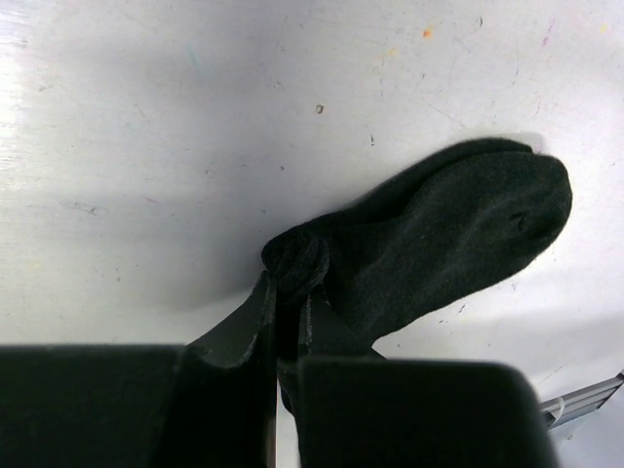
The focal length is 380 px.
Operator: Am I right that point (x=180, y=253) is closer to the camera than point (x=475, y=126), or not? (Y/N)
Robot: Y.
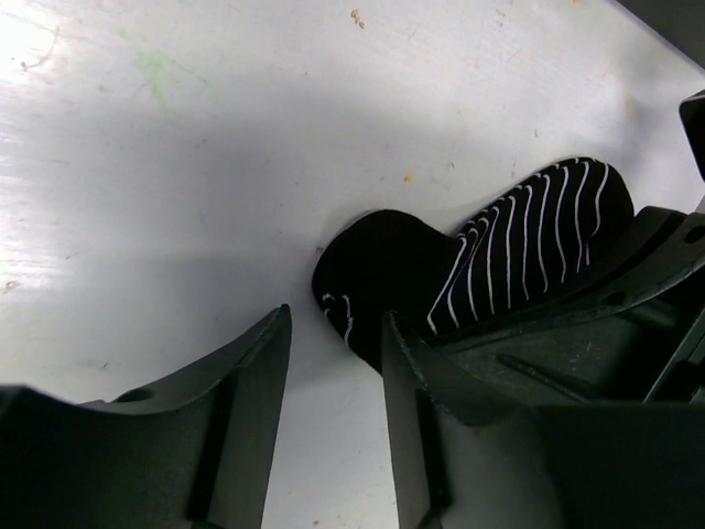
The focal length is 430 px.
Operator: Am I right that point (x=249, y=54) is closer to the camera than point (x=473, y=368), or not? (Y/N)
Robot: Y.
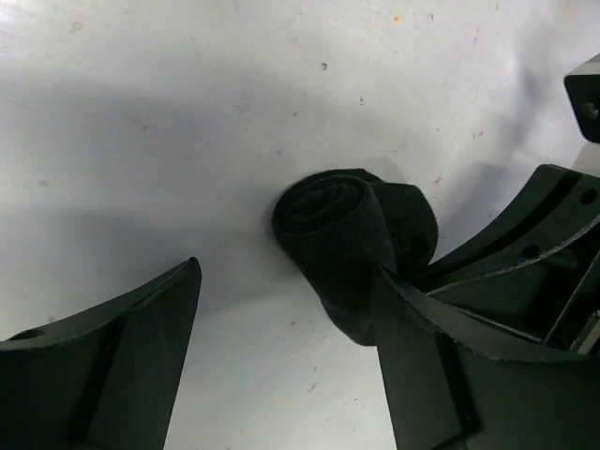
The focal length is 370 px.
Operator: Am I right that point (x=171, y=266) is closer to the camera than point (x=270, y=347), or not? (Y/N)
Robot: Y.
